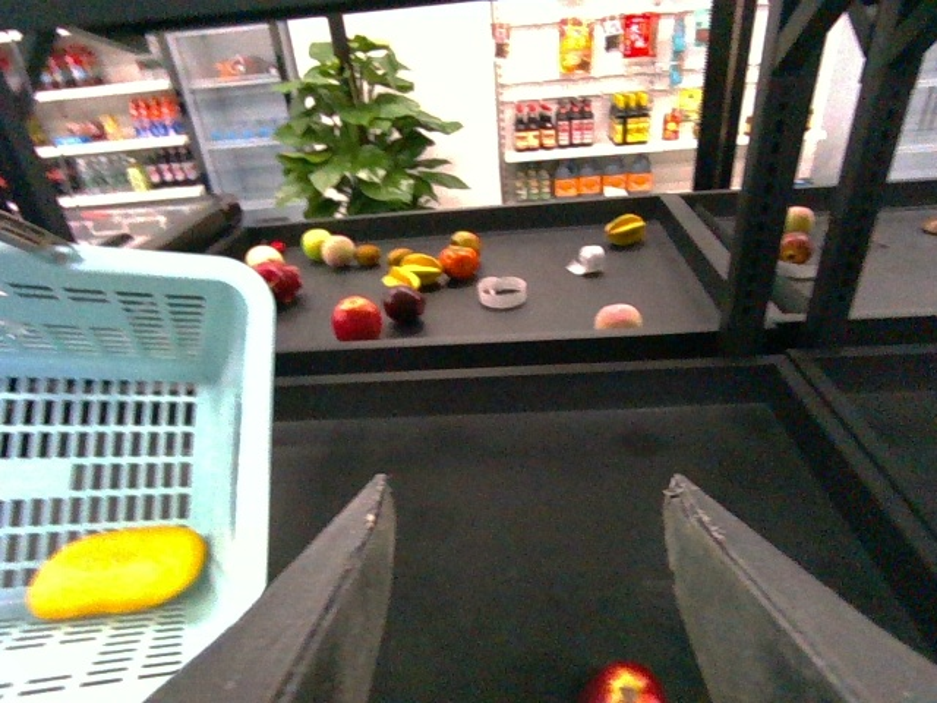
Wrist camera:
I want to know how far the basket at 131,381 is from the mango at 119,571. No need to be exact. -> around 17 centimeters
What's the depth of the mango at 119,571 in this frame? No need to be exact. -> around 44 centimeters
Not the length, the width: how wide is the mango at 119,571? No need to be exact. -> around 6 centimeters
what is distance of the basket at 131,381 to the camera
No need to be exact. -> around 52 centimeters
